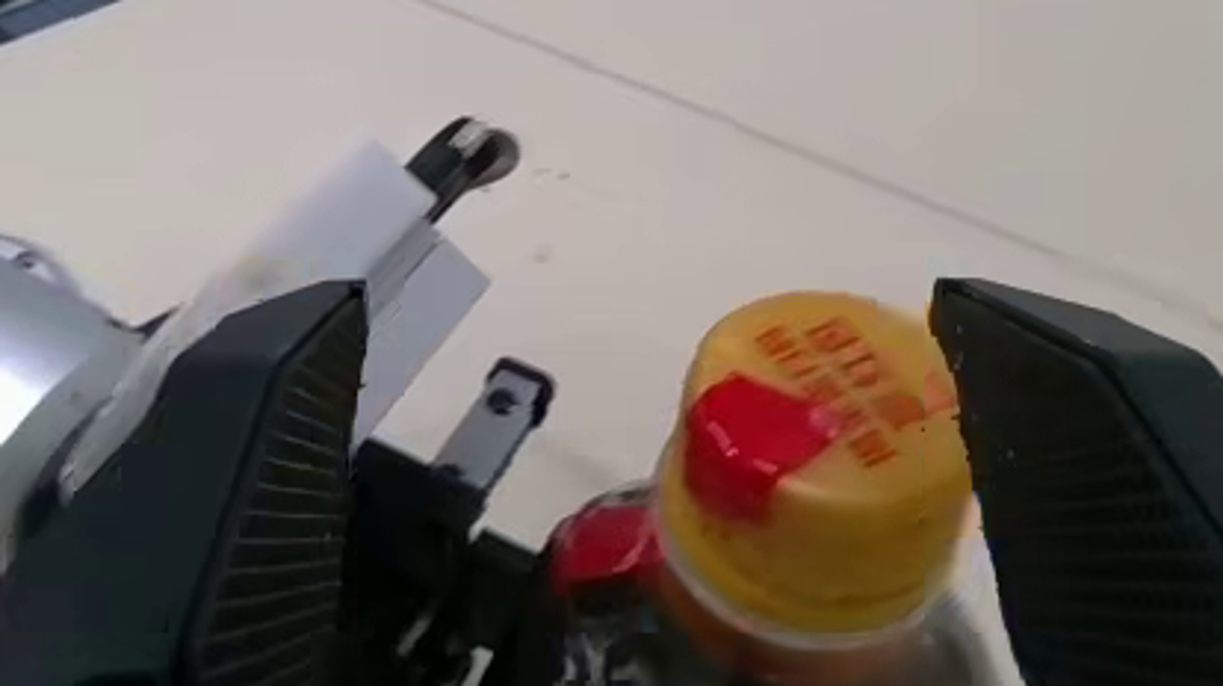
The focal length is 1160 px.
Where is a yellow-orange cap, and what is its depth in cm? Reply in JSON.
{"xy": [813, 474], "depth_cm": 10.3}
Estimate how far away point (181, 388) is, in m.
0.07
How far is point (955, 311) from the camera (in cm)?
9.5
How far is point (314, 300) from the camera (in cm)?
9.2
